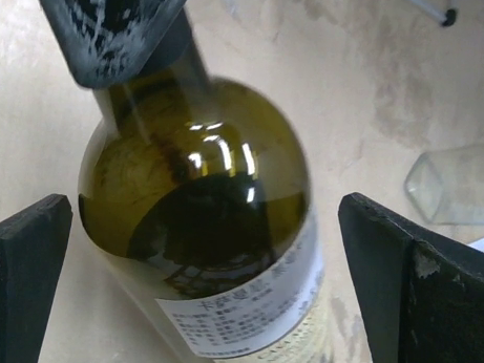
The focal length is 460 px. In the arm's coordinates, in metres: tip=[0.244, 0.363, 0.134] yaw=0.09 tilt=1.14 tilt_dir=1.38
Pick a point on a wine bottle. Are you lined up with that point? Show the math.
Wine bottle: pixel (198, 215)
Where the gripper would land if it went straight down: (204, 201)
Error right in the picture ≈ -0.016 m
Error up in the picture ≈ -0.006 m
Picture right, in the arm's axes = (cos(yaw), sin(yaw)) = (cos(0.09), sin(0.09)) = (0.996, 0.090)
Picture up, in the arm's axes = (-sin(yaw), cos(yaw)) = (-0.090, 0.996)
Move = error right × picture right + error up × picture up = -0.016 × (0.996, 0.090) + (-0.006) × (-0.090, 0.996) = (-0.015, -0.007) m
New position = tip + move = (0.244, 0.363) + (-0.015, -0.007) = (0.229, 0.356) m
Length of the move = √((-0.015)² + (-0.007)²) = 0.017 m
Lined up (within 0.02 m)? 0.017 < 0.02, so yes
